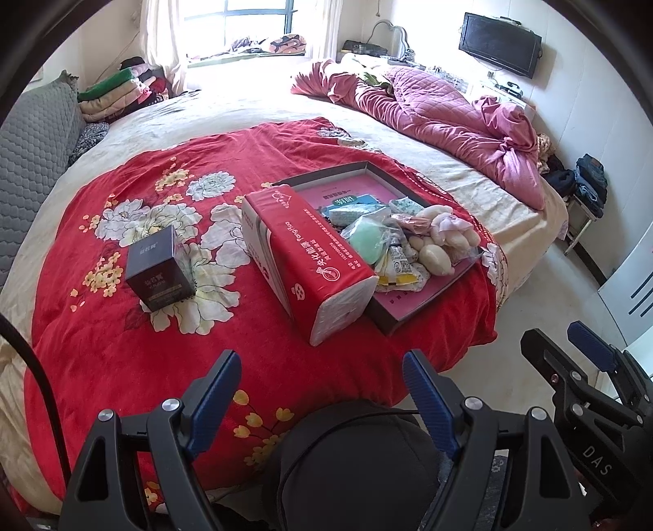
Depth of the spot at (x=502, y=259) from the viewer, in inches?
around 15.5 in
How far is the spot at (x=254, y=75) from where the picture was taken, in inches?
around 77.8 in
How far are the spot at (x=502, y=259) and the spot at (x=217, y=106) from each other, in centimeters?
around 124.6 cm
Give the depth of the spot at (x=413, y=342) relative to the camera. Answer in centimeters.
around 28.9 cm
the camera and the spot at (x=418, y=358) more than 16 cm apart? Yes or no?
no
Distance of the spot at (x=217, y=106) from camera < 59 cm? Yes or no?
no
